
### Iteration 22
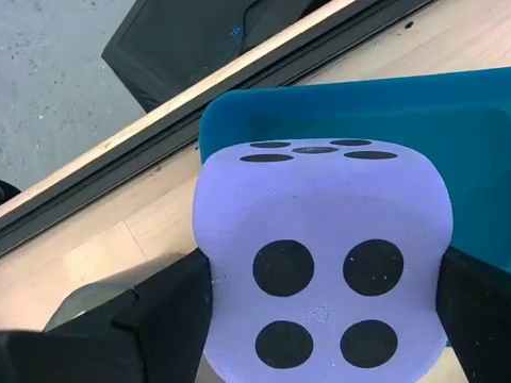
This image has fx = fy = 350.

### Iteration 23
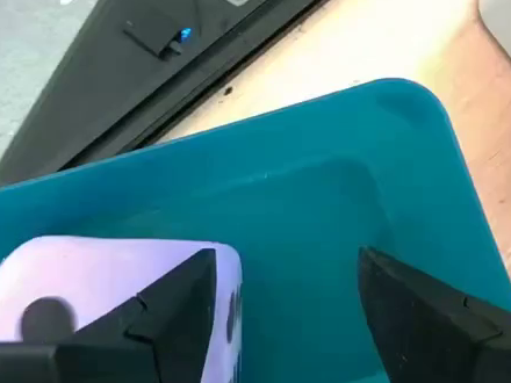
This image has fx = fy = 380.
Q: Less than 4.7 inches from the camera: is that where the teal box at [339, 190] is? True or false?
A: false
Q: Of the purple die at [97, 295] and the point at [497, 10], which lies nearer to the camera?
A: the purple die at [97, 295]
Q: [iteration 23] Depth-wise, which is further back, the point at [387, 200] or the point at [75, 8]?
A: the point at [75, 8]
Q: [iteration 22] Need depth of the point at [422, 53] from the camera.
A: 7.7 inches
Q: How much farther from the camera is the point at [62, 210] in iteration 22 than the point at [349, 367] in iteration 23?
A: 2.0 inches
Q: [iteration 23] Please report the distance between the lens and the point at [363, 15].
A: 8.1 inches
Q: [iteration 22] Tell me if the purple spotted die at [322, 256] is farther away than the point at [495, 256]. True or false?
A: false
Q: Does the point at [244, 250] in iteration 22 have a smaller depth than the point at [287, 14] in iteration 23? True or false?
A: true
